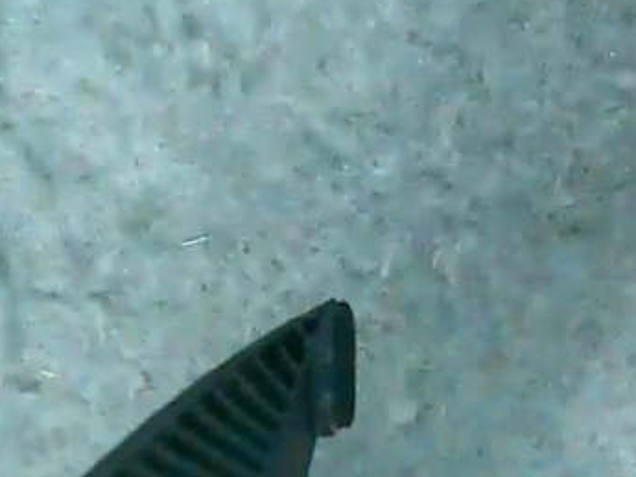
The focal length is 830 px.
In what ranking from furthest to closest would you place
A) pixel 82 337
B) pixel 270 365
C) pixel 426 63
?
pixel 82 337 > pixel 426 63 > pixel 270 365

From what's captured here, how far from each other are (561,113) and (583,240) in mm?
35

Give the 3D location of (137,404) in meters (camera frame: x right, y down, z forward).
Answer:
(-0.052, 0.048, 0.255)

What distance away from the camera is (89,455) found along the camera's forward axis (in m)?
0.269

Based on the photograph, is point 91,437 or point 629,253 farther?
point 91,437

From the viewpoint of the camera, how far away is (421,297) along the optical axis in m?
0.222

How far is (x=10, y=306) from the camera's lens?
9.56 inches

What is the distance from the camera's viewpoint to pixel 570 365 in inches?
8.94

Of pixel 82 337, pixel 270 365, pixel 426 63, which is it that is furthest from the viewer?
pixel 82 337

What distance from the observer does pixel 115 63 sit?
201 millimetres

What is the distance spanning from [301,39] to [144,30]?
0.036m

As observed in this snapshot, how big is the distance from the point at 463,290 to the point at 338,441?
0.213ft

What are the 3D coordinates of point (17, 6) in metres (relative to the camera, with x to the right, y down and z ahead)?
(-0.069, -0.053, 0.197)

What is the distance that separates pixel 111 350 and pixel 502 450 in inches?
4.56

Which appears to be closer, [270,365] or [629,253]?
[270,365]

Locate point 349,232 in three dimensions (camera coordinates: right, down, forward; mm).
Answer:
(8, -1, 215)

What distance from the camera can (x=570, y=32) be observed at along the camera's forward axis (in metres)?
0.182

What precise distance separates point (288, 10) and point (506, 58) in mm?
51

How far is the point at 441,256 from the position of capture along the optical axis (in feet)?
0.706

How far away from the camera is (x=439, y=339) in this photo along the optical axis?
22.9 cm

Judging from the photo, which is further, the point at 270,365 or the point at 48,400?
the point at 48,400

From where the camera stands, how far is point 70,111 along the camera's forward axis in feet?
0.685

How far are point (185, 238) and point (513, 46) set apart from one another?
9.8 centimetres
